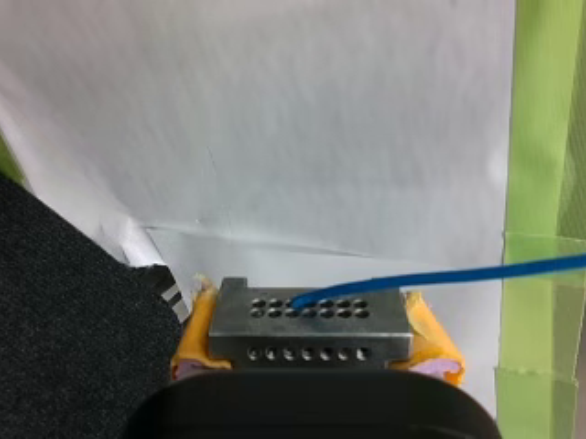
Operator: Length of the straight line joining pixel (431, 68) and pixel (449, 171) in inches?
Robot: roughly 2.0 in
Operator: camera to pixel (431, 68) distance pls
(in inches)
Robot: roughly 9.9 in
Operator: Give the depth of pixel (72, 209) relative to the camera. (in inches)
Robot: roughly 17.9 in
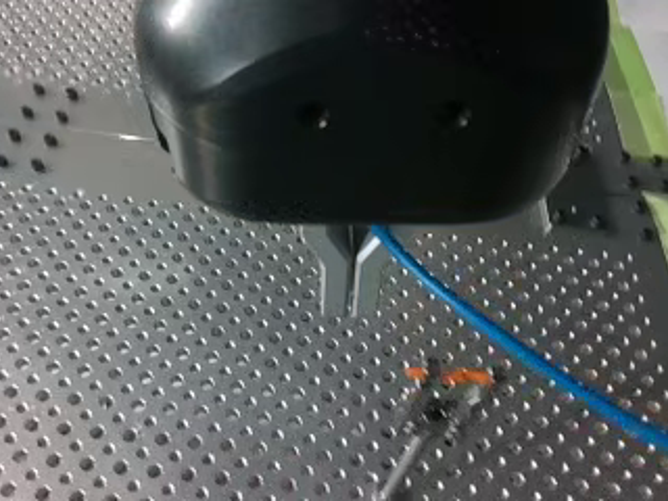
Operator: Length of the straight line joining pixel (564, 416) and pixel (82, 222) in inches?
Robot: roughly 14.7 in
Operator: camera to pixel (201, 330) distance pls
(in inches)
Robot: roughly 17.1 in
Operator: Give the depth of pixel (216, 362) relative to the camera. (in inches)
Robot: roughly 16.6 in
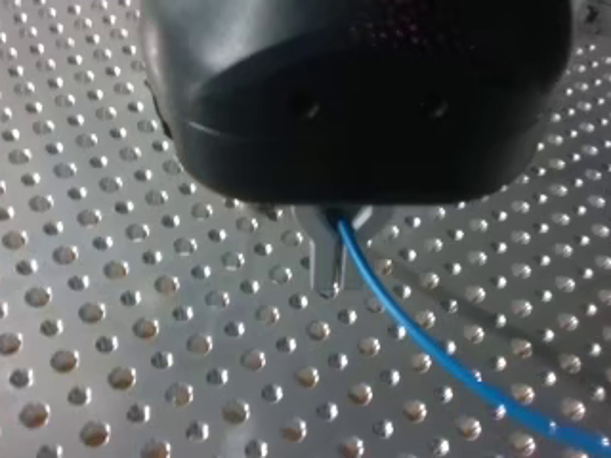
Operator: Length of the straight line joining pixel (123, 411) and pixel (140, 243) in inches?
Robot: roughly 2.7 in
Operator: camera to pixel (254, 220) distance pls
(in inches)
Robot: roughly 9.8 in
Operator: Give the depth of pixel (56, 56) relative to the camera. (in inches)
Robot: roughly 11.5 in
